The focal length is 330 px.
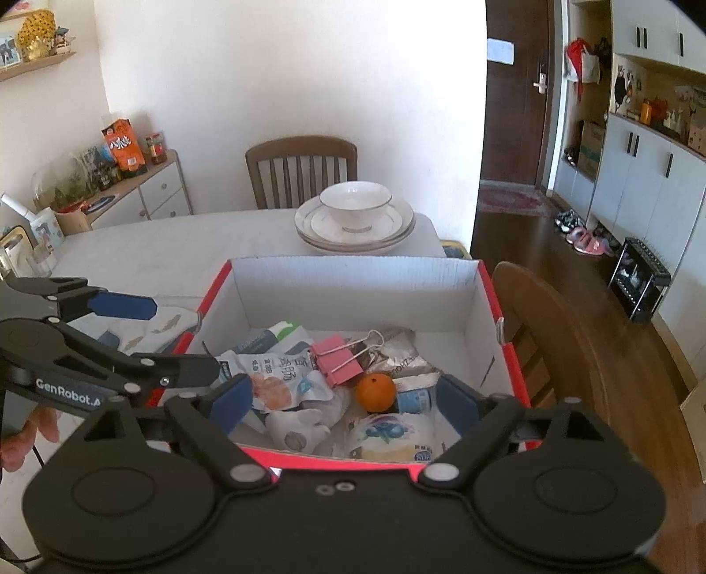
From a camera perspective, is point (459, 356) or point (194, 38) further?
point (194, 38)

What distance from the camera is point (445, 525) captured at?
43 mm

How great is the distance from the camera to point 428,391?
30.1 centimetres

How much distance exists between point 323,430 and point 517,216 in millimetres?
2503

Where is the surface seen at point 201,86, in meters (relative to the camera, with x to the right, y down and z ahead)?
(-0.583, -0.869, 1.019)

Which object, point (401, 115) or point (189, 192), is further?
point (189, 192)

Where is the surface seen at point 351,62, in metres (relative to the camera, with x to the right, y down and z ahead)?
(0.018, -0.862, 0.954)

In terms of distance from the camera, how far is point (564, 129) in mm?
2060

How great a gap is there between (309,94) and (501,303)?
1035 millimetres

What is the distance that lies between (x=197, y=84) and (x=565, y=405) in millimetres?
1467

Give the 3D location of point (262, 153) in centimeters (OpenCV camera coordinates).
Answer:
(-32.4, -57.4, 115.4)

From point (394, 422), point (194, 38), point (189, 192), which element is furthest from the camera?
point (189, 192)

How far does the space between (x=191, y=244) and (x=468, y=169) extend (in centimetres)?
106.7

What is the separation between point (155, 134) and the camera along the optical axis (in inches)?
43.53

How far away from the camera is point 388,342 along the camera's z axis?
12.87 inches

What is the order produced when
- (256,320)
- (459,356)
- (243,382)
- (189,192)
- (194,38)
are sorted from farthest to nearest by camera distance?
(189,192), (194,38), (256,320), (459,356), (243,382)

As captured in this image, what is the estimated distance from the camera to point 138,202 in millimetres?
1013

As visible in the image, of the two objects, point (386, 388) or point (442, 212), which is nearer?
point (386, 388)

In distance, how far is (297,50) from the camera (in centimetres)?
93.0

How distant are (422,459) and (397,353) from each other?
11.2 cm

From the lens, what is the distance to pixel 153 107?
1067 millimetres

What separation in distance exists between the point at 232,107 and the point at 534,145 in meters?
2.602

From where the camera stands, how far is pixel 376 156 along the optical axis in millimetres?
1193
